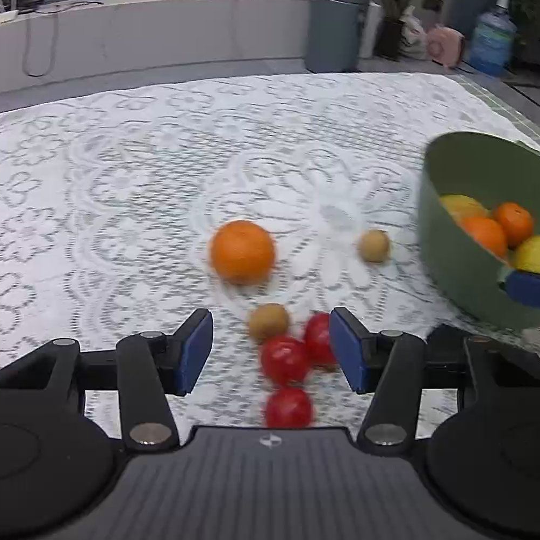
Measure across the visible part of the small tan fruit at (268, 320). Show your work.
Real span ~ 2.7 cm
Edge pixels: (247, 327), (288, 314)
Span in pixels = sqrt((288 - 247)**2 + (327 - 314)**2) = 43 px
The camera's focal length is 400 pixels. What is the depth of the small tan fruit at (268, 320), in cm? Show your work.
Depth = focal length * real span / span in pixels = 400 * 2.7 / 43 = 25.1 cm
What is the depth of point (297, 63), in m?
1.766
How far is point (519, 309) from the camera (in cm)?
22.7
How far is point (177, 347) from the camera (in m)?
0.107
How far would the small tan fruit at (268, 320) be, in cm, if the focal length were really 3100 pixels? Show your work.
Depth = focal length * real span / span in pixels = 3100 * 2.7 / 43 = 194.7 cm
